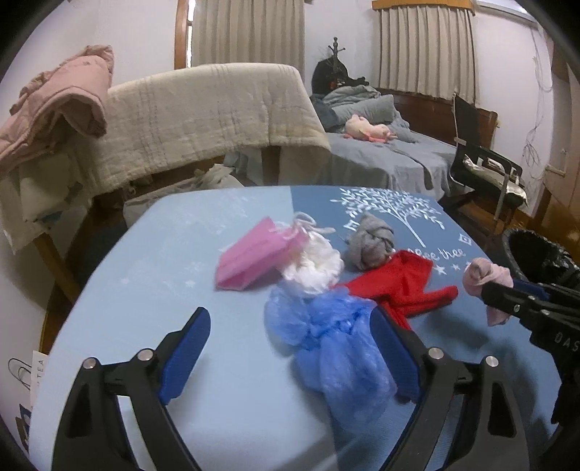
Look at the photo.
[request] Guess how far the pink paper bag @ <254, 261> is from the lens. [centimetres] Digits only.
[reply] 19.1
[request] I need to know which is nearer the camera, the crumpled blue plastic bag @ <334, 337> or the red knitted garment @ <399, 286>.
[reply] crumpled blue plastic bag
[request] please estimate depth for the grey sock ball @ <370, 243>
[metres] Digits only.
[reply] 0.213
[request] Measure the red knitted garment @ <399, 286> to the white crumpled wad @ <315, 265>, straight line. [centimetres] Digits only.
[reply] 8.3
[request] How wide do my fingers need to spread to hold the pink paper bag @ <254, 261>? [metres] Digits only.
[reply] 0.043
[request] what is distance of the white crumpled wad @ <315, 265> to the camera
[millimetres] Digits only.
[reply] 195
